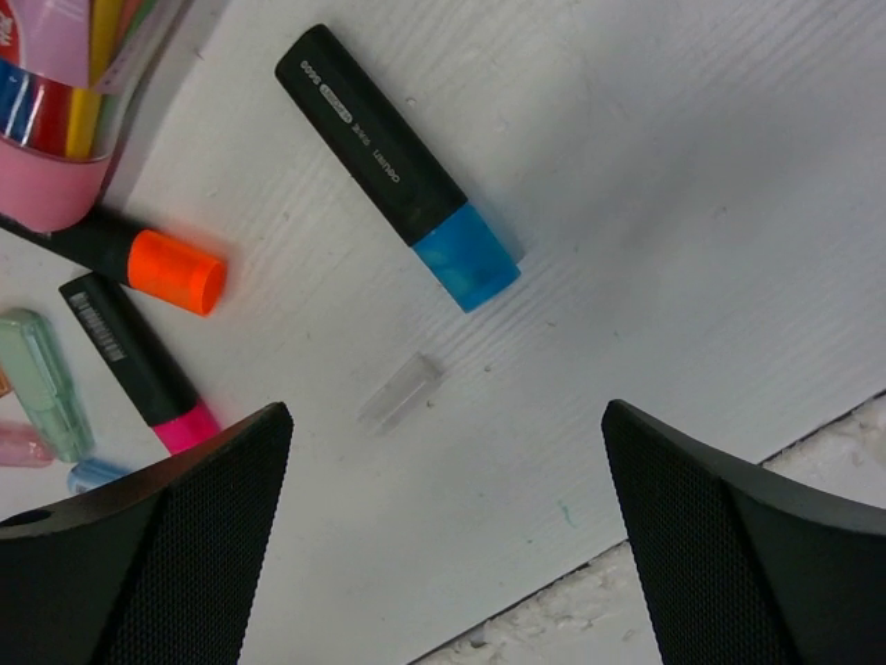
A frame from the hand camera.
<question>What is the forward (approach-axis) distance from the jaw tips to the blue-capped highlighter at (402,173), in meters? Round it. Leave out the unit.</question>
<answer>0.08</answer>
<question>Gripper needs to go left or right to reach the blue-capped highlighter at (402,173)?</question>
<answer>left</answer>
